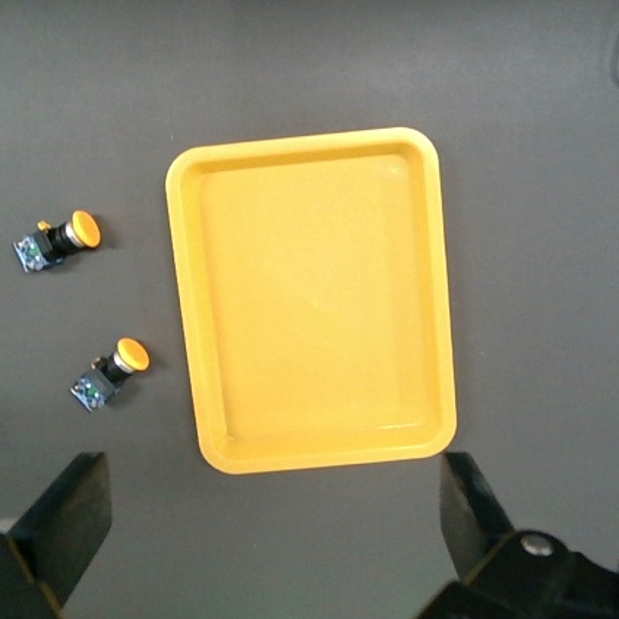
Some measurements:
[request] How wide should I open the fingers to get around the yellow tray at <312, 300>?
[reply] The width of the yellow tray at <312, 300> is 26.6 centimeters.
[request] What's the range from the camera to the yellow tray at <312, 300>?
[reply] From the lens, the yellow tray at <312, 300> is about 59.1 centimeters away.
